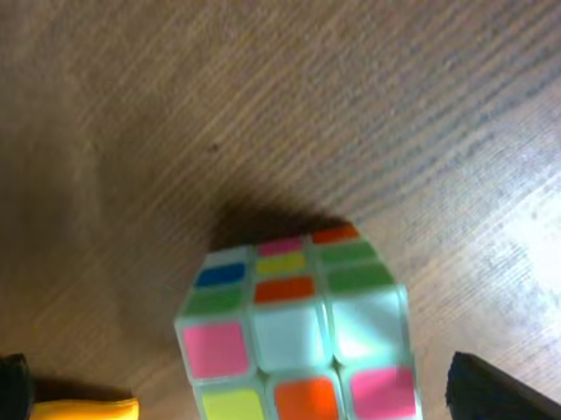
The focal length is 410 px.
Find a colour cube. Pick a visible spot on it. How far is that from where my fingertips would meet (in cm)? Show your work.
Where the fingertips would meet: at (229, 378), depth ~ 9.5 cm
Colour cube: at (291, 324), depth ~ 9.9 cm
Forward = object depth - fingertip depth = 9.9 - 9.5 = 0.4 cm
Right of the fingertips ~ 1.5 cm
Down from the fingertips ~ -1.2 cm
Straight-line distance = sqrt(forward**2 + right**2 + down**2) = sqrt(0.4**2 + 1.5**2 + (-1.2)**2) = 2.0 cm
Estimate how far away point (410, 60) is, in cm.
13.3
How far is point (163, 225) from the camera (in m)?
0.155
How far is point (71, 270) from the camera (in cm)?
16.4
